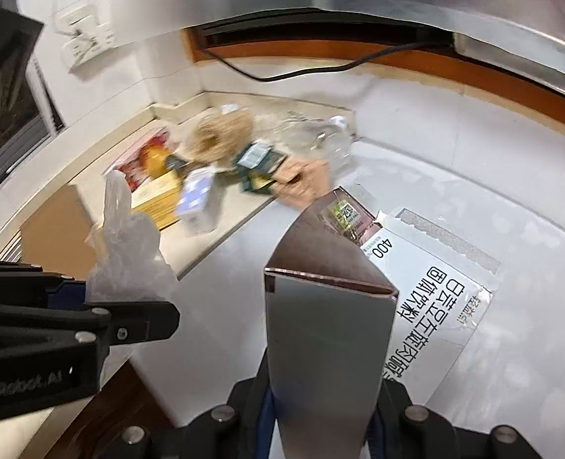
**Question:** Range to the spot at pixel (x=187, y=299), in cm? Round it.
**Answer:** 27

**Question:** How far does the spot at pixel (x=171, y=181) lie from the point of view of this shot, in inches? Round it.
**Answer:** 14

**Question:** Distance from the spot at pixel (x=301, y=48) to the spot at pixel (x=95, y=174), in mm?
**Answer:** 483

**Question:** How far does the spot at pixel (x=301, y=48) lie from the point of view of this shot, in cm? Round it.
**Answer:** 38

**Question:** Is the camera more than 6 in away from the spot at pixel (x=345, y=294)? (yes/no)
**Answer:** no

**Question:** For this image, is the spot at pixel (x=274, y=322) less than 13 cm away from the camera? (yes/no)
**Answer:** yes

